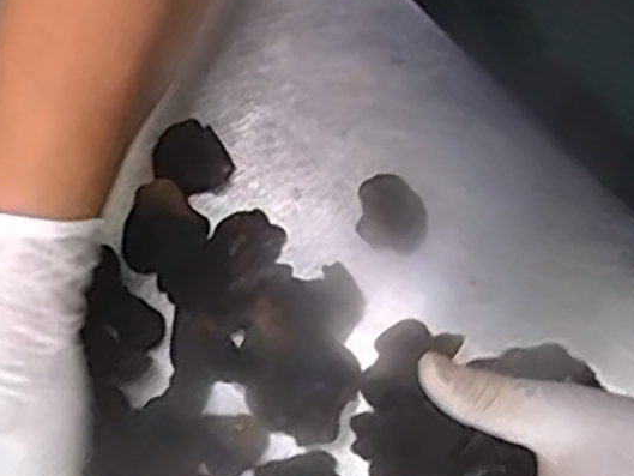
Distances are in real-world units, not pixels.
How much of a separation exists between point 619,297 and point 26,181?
0.232m

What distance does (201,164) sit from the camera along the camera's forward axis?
0.388 m

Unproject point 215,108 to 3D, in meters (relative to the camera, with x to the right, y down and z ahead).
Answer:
(-0.045, -0.058, 0.394)

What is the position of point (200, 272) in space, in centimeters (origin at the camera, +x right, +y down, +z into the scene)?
(-4.9, 1.5, 37.5)

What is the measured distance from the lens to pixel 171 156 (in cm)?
38.8

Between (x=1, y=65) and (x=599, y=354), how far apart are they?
247 mm

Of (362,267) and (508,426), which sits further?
(362,267)

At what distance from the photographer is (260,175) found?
386 millimetres

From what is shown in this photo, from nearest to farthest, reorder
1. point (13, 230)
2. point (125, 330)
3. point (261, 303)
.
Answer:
point (13, 230)
point (261, 303)
point (125, 330)

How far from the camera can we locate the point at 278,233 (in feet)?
1.236

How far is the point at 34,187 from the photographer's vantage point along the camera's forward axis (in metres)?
0.289

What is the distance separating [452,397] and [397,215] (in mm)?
95

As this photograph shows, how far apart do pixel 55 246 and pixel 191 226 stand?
3.91 inches

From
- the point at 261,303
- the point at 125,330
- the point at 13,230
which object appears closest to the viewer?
the point at 13,230

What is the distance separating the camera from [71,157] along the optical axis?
29.4 centimetres

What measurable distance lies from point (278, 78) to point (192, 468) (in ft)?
0.561

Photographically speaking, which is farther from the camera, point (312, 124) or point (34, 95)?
point (312, 124)

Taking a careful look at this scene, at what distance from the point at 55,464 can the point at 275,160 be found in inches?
6.32

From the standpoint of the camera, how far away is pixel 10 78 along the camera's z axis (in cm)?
29.4

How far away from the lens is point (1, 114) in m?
0.294

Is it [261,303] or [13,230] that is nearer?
[13,230]

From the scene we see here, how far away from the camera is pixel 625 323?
0.353m

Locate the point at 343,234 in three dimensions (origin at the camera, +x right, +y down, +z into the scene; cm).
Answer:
(1.1, -0.2, 37.1)
